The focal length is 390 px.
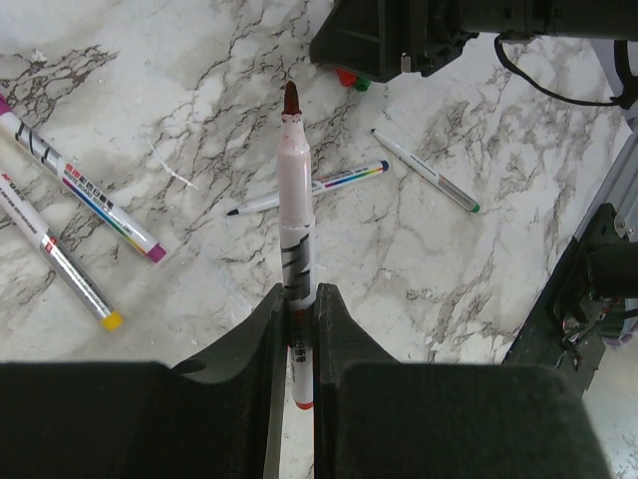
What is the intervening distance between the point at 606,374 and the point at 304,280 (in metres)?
0.505

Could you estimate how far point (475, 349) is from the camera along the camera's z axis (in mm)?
350

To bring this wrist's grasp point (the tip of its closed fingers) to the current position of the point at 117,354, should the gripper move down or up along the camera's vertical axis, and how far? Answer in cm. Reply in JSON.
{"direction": "down", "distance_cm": 4.0}

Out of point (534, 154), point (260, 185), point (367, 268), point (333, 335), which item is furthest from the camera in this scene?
point (534, 154)

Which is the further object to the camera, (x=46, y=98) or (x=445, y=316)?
(x=445, y=316)

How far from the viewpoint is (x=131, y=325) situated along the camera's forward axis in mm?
212

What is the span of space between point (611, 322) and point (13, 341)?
566 millimetres

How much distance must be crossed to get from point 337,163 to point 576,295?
1.067 feet

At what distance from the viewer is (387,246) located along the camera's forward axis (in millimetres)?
310

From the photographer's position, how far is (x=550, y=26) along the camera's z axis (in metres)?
0.185

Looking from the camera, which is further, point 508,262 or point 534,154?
point 534,154

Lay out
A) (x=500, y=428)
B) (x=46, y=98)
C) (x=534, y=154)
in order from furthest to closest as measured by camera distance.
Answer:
(x=534, y=154) > (x=46, y=98) > (x=500, y=428)

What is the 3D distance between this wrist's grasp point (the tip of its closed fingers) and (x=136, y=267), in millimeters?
118

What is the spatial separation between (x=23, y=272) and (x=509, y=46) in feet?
1.589

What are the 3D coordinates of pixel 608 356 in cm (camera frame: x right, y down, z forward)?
(34.3, 13.4, 46.4)

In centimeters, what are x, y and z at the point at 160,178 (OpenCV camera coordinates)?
(-9.5, -3.9, 22.8)

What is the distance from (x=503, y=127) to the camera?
1.330 ft

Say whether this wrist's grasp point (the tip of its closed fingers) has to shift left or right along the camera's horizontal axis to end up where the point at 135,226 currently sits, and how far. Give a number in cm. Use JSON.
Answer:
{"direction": "left", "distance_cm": 9.4}

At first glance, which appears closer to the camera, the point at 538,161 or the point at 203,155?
the point at 203,155

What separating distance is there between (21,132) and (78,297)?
0.279ft

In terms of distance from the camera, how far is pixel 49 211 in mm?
198

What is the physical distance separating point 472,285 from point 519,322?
7.9cm

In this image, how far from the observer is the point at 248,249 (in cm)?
25.1

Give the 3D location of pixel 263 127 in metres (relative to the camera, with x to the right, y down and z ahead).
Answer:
(-0.040, -0.080, 0.265)

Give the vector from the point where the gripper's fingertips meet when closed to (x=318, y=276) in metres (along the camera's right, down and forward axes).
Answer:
(0.004, 0.004, 0.126)

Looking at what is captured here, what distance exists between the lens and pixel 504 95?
412 mm

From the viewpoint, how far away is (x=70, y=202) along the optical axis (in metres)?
0.204
